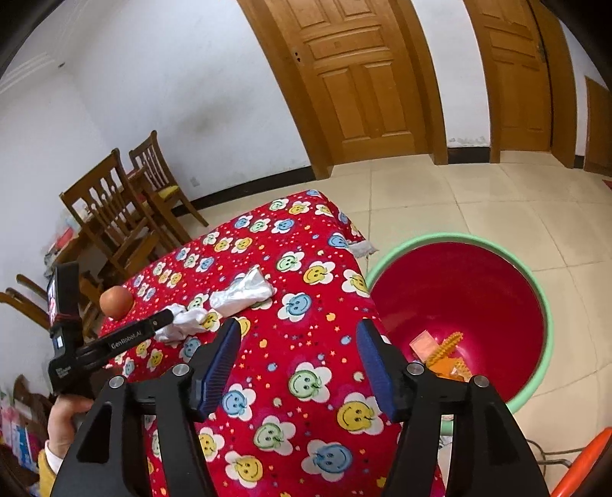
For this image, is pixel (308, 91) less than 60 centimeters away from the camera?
no
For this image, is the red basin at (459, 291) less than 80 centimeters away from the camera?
yes
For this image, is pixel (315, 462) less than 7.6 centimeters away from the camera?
no
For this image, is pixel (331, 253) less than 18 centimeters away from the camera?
no
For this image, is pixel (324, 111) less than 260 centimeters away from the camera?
yes
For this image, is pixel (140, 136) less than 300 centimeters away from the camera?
yes
